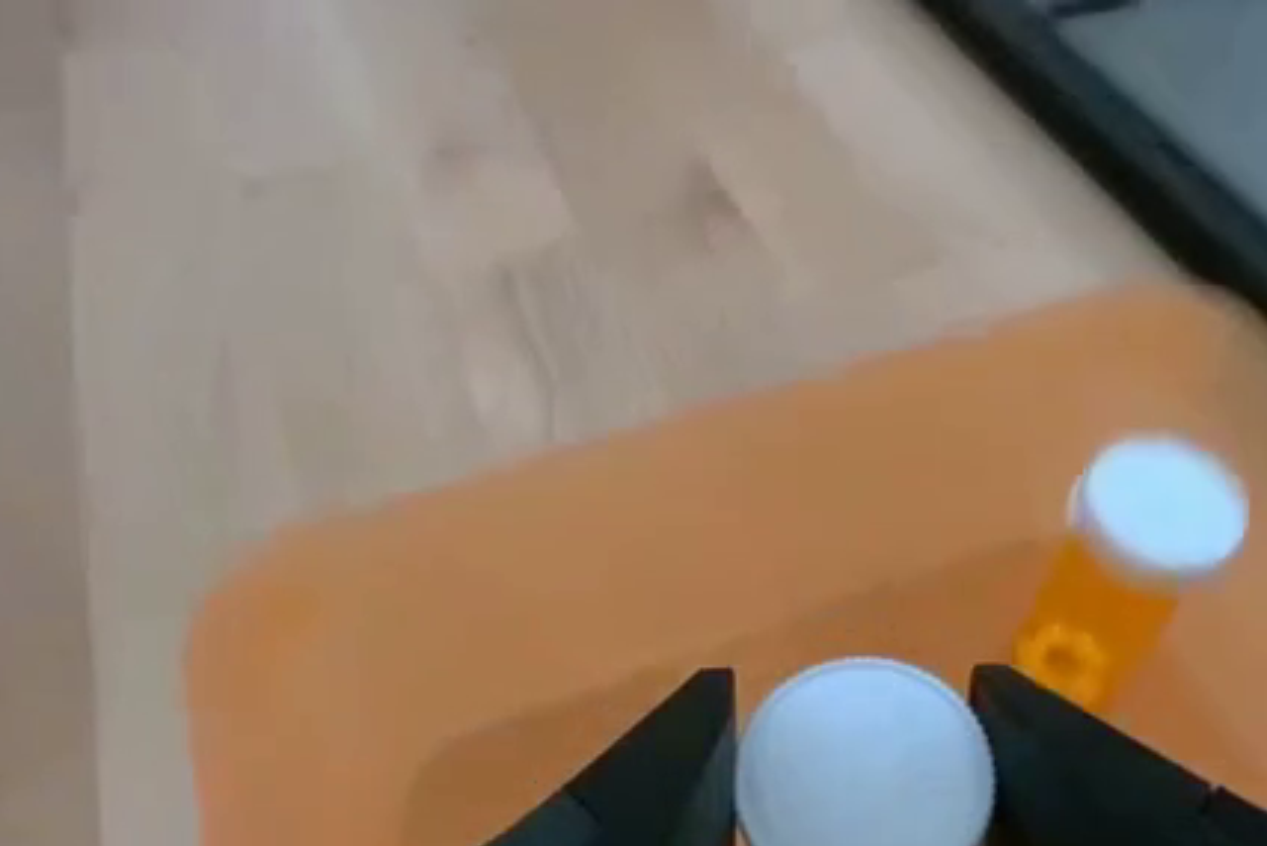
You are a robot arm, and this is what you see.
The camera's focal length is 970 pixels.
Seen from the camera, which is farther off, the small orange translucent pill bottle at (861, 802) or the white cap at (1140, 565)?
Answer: the white cap
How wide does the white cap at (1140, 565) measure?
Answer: 1.0 in
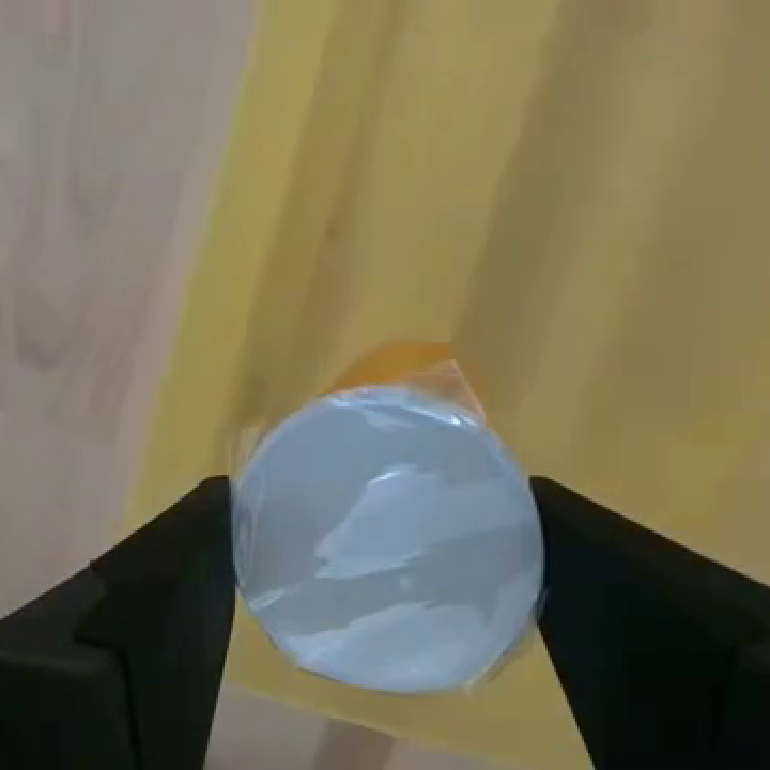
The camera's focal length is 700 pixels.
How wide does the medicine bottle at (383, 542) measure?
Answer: 1.7 in
